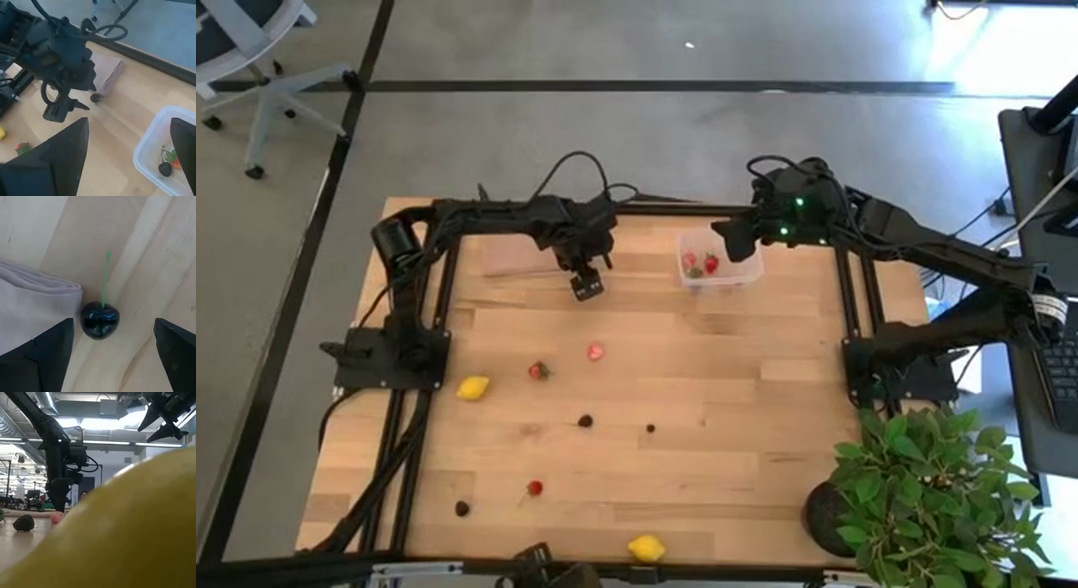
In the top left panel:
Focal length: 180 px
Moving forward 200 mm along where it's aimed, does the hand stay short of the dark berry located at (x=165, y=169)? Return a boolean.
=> False
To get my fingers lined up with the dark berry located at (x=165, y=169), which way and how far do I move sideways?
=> Right 7.9 cm
